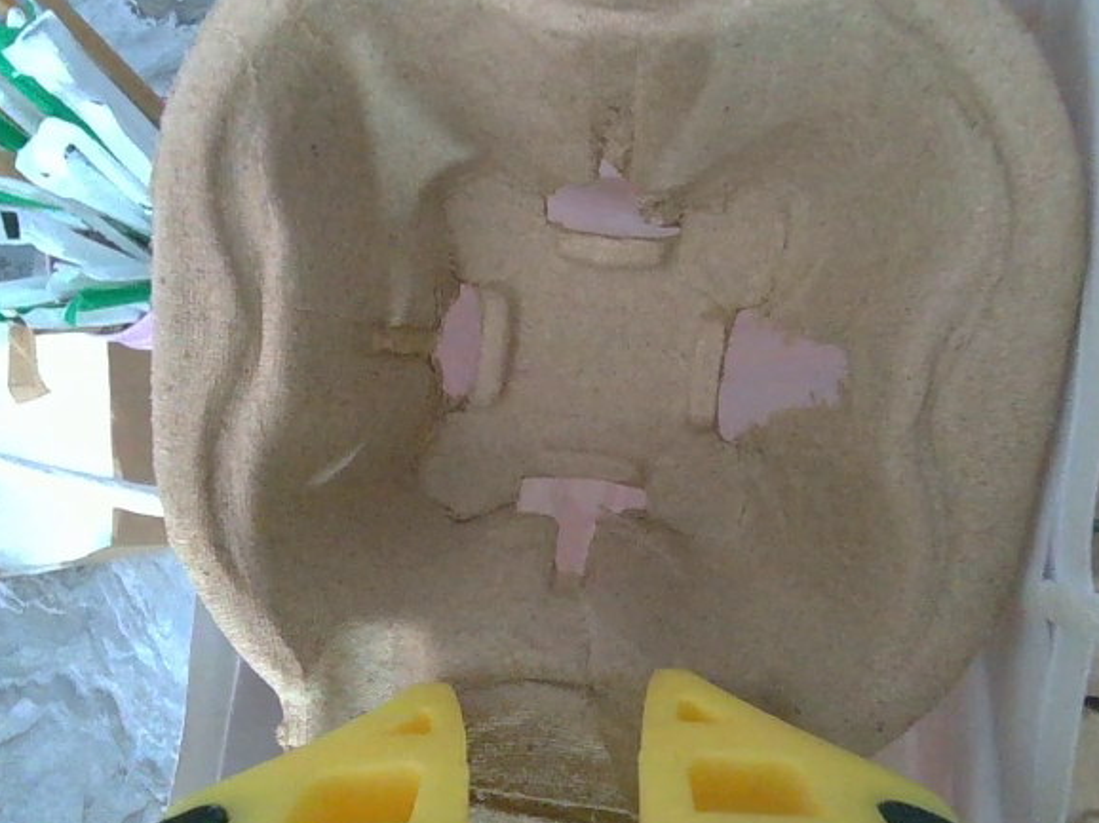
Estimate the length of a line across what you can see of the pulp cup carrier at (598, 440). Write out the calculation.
Real span ~ 10.2 cm
Edge pixels: (154, 440), (1052, 440)
Apparent span = 1052 - 154 = 898 px
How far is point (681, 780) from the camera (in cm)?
6.8
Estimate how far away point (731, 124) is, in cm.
9.5
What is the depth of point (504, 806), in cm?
9.0
